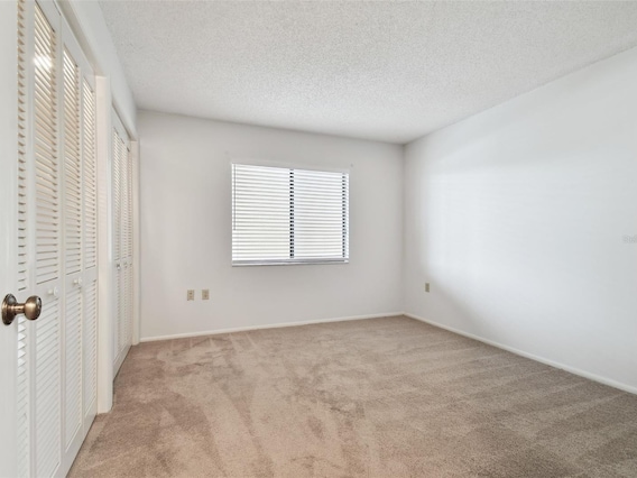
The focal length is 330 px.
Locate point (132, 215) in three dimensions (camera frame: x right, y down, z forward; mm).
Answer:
(-1835, -227, 3201)

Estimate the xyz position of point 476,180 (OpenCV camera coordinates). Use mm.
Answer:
(1674, -629, 3629)

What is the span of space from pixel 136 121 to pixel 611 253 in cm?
425

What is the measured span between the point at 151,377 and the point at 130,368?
305 millimetres

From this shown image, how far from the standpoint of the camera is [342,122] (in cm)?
381

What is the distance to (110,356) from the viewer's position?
1976mm

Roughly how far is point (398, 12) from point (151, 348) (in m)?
3.38

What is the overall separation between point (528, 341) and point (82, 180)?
365cm

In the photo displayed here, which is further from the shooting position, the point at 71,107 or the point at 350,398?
the point at 350,398

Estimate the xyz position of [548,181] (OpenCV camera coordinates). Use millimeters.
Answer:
(1959, -493, 2928)

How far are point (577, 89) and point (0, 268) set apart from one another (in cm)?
364

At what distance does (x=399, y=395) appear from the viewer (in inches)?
90.4

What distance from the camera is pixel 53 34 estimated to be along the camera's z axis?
1.29m

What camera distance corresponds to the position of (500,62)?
2585 millimetres

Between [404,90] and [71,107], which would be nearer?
[71,107]

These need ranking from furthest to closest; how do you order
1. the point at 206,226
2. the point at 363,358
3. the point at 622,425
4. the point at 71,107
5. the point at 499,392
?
the point at 206,226 → the point at 363,358 → the point at 499,392 → the point at 622,425 → the point at 71,107

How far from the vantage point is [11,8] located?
703mm

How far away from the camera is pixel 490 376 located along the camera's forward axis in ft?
8.71

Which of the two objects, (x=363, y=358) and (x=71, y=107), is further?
(x=363, y=358)

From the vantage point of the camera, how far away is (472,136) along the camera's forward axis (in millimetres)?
3677

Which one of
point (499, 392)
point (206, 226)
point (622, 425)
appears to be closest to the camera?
point (622, 425)

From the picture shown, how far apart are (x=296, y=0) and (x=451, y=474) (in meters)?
2.55

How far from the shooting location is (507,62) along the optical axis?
2585mm
